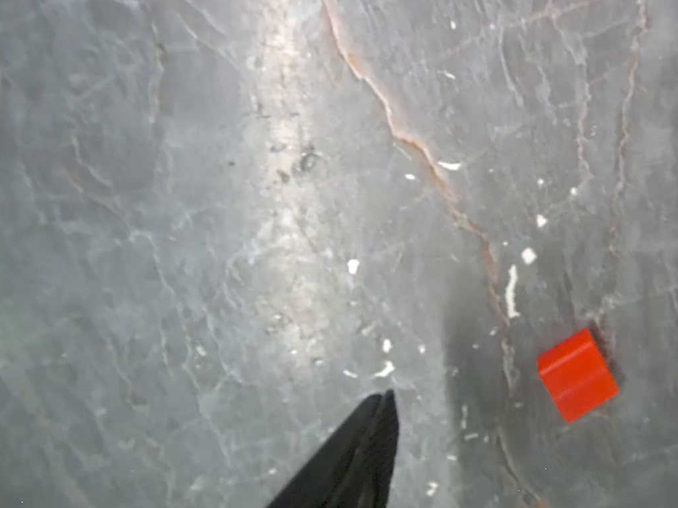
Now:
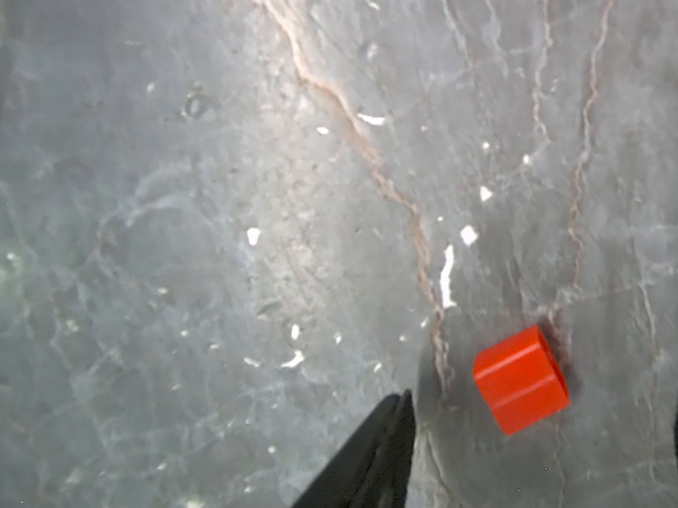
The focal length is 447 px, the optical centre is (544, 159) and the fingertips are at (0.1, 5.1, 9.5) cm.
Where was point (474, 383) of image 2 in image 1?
[537, 380]
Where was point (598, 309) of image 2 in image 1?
[636, 312]
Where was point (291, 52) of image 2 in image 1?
[385, 116]
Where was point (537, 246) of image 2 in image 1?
[584, 261]
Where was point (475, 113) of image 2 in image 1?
[531, 156]
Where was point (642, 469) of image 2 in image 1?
out of view
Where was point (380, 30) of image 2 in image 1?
[456, 95]
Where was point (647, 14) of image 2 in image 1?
[664, 71]
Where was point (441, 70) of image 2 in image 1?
[504, 124]
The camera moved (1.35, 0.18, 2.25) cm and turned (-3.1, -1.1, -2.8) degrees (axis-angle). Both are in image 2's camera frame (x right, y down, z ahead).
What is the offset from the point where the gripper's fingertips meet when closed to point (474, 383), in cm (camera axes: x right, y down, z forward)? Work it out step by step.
In image 1: (537, 380)
Lens distortion: small
Without the rotation = (537, 380) rotated by (3.1, 1.1, 2.8) degrees = (536, 350)
Disparity in x = 536 - 474 = 62 px
Pixels from centre = 536 - 544 = -8 px
Depth = (focal length * move right - pixels from centre * move ahead) / disparity = (447 * 1.35 - (-8) * 2.25) / 62 = (603.45 - (-18)) / 62 = 621.45 / 62 = 10.0 cm
Right of the camera ≈ -1.6 cm
Down from the camera ≈ 4.7 cm
From the fingertips = (right, down, depth) - fingertips = (-1.6, 4.7, 10.0) - (0.1, 5.1, 9.5) = (-1.7, -0.4, 0.5) cm
Would the fingertips close on that exact spot? maybe
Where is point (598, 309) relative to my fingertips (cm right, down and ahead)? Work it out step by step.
In image 1: (636, 312)
Lens distortion: small
Without the rotation = (636, 312) rotated by (3.1, 1.1, 2.8) degrees = (636, 290)
Disparity in x = 636 - 598 = 38 px
Pixels from centre = 636 - 544 = 92 px
Depth = (focal length * move right - pixels from centre * move ahead) / disparity = (447 * 1.35 - 92 * 2.25) / 38 = (603.45 - 207) / 38 = 396.45 / 38 = 10.4 cm
Right of the camera ≈ 1.2 cm
Down from the camera ≈ 3.2 cm
From the fingertips = (right, down, depth) - fingertips = (1.2, 3.2, 10.4) - (0.1, 5.1, 9.5) = (1.1, -1.9, 0.9) cm
Would the fingertips close on that exact spot? no
